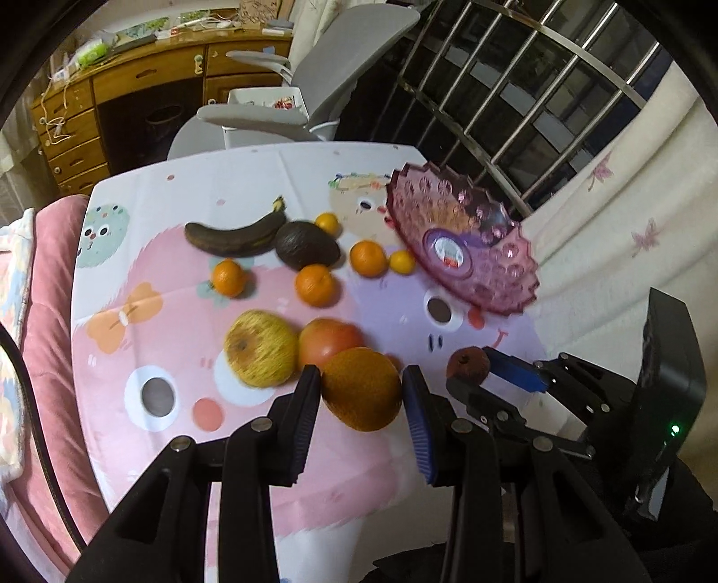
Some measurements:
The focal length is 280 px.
farther of the surface at (289,372) and the surface at (510,462): surface at (289,372)
measured depth of the surface at (339,444) (centimeters): 26
the surface at (364,472) → the surface at (289,372) length (centimeters): 13
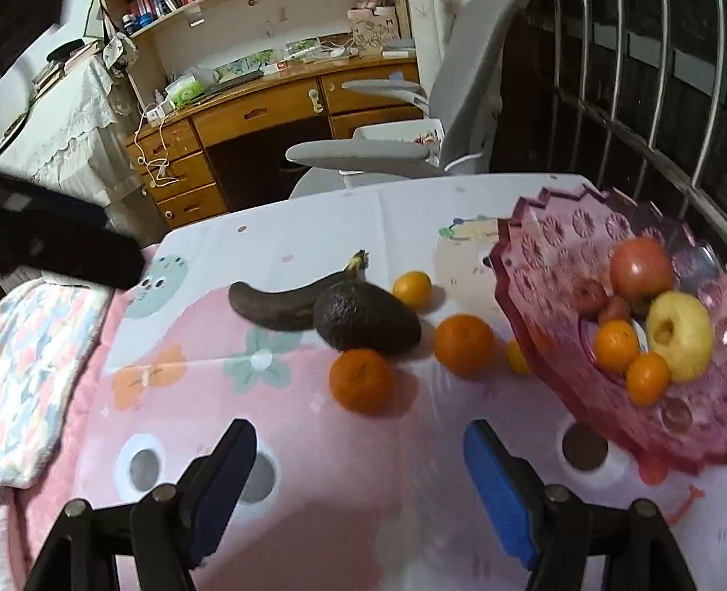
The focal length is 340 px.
farther of the surface at (156,94) and the surface at (479,306): surface at (156,94)
measured depth of the surface at (236,138) (centimeters): 118
the surface at (479,306) → the surface at (156,94) length (centimeters): 172
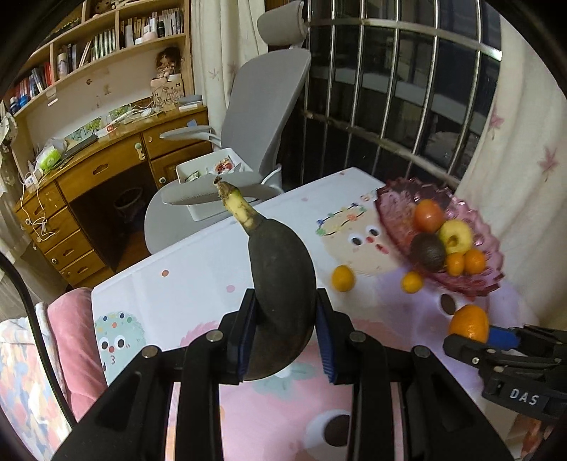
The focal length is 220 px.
farther of the surface at (96,254) and the surface at (263,225): surface at (96,254)
measured depth of the surface at (103,206) (centimeters): 111
the surface at (265,190) → the surface at (96,254) length (centimeters): 109
